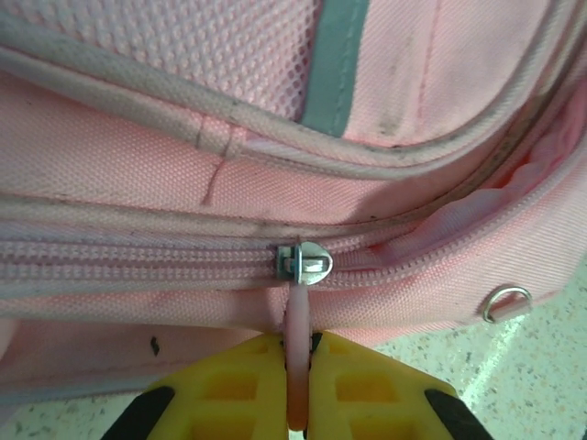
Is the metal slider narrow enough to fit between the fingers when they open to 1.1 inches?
yes
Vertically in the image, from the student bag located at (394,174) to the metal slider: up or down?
down
